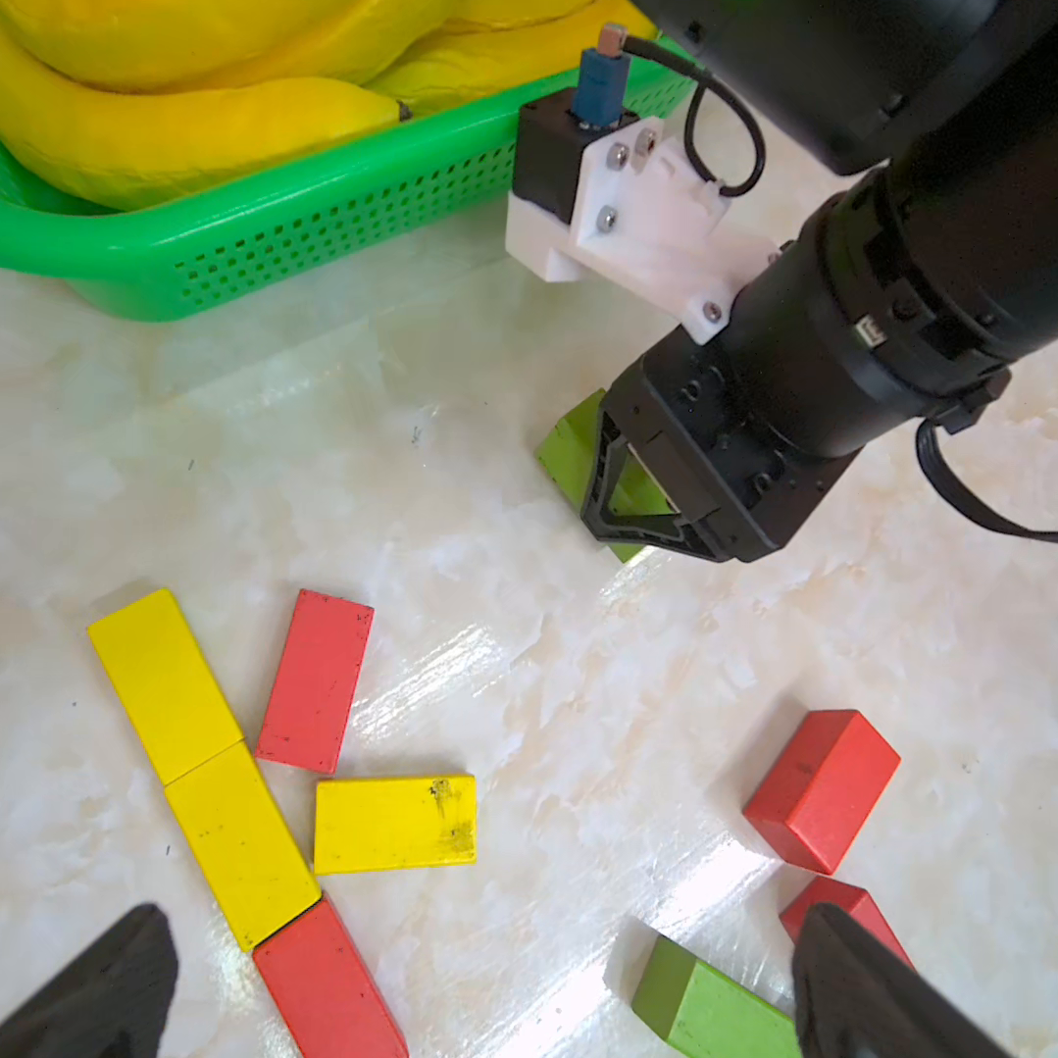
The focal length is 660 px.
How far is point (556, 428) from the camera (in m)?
0.287
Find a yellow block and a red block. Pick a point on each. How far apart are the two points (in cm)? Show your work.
Yellow block: pixel (393, 823), depth ≈ 24.4 cm
Red block: pixel (314, 681), depth ≈ 24.7 cm
Gap across the image ≈ 5.7 cm
Depth gap = 24.7 - 24.4 = 0.3 cm
Total distance = √(gap across the image² + depth gap²) = √(5.7² + 0.3²) = 5.7 cm
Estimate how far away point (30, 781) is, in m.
0.232
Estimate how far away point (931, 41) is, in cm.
10.2
